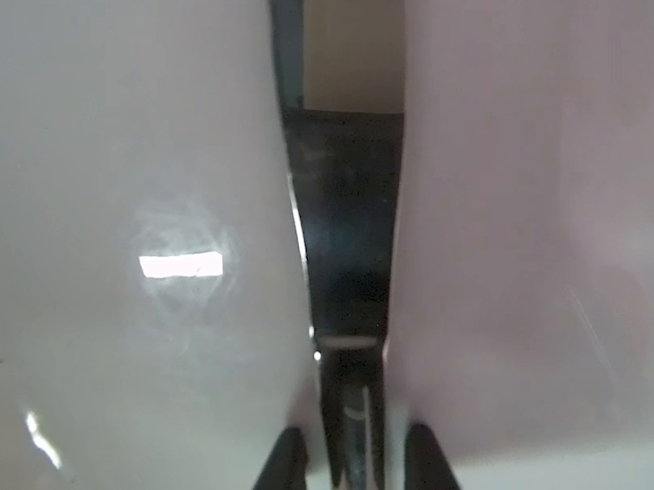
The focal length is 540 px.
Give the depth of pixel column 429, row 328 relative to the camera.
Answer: The camera is separated from pixel column 429, row 328 by 8.5 centimeters.
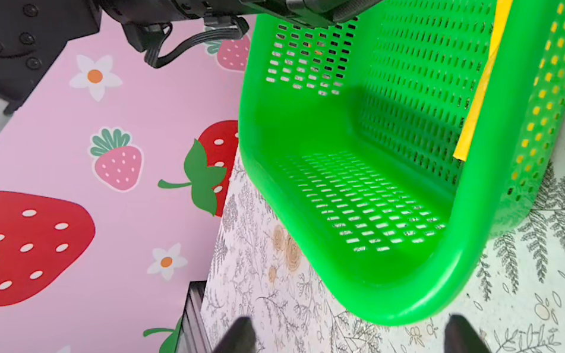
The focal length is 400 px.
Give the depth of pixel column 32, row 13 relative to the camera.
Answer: The camera is separated from pixel column 32, row 13 by 20.6 centimeters.
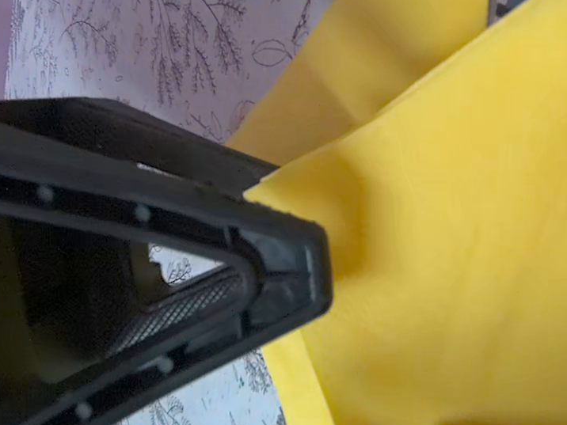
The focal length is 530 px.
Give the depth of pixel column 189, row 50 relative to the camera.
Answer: The camera is separated from pixel column 189, row 50 by 22.7 centimeters.
